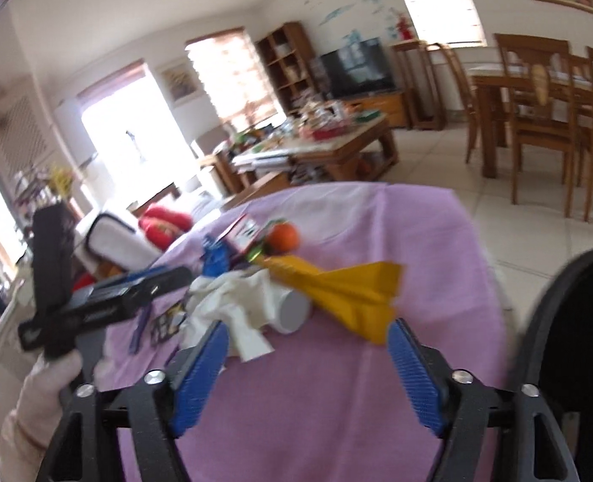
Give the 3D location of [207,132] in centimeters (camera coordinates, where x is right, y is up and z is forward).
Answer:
(-136.1, 167.5, 363.2)

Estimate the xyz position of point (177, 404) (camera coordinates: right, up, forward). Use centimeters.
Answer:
(-3.8, -5.0, 6.5)

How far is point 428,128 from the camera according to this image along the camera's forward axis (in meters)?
2.811

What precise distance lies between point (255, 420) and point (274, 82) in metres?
5.045

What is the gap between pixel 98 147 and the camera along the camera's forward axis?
2.708 metres

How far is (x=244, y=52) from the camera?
3787mm

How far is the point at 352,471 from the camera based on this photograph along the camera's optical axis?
111mm

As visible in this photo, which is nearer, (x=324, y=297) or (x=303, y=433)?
(x=303, y=433)

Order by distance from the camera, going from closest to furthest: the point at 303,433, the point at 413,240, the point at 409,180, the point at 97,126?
the point at 303,433 < the point at 413,240 < the point at 409,180 < the point at 97,126

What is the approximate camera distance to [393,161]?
88.89 inches

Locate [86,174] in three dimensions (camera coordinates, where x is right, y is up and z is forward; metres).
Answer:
(-2.875, 0.974, 2.662)

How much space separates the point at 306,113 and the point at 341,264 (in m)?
2.496

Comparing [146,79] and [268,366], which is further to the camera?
[146,79]

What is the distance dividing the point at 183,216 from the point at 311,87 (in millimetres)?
3247

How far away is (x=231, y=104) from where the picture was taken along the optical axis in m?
3.854

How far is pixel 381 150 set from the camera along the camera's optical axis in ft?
7.625

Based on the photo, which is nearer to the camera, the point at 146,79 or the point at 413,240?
the point at 413,240

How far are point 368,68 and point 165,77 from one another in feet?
9.812

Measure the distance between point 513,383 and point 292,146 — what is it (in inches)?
87.06

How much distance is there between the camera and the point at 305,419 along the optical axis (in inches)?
6.07

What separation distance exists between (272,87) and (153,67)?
7.124ft

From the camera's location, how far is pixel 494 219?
1286mm

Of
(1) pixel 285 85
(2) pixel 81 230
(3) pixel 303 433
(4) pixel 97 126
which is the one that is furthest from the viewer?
(1) pixel 285 85
